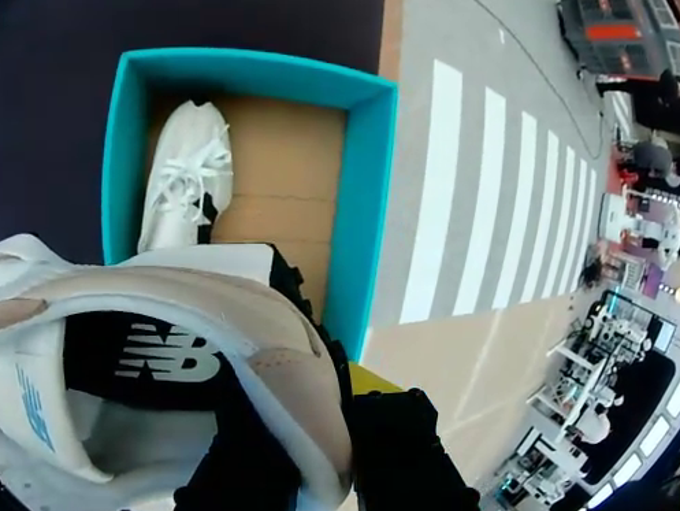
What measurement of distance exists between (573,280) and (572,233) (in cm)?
69.0

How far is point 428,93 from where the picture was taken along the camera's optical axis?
1.27 meters

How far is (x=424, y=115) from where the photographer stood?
129.9cm

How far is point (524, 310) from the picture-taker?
219.1cm

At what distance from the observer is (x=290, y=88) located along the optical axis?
317mm

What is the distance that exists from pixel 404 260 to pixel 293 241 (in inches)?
44.70

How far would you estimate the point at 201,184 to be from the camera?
0.916ft

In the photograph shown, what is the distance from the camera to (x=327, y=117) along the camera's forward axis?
393mm

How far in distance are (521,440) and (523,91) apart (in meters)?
5.75

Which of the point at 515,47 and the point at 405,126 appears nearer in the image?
the point at 405,126

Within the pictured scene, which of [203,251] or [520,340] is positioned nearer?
[203,251]

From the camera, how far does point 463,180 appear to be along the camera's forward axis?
149.8cm

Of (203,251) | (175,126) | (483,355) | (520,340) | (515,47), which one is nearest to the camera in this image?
(203,251)

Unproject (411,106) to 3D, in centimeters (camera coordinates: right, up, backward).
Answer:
(35.5, 73.1, -125.5)

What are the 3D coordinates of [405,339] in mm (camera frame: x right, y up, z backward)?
(399, -502, -1664)

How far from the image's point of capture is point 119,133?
20.7 cm

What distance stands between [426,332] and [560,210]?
5.763ft
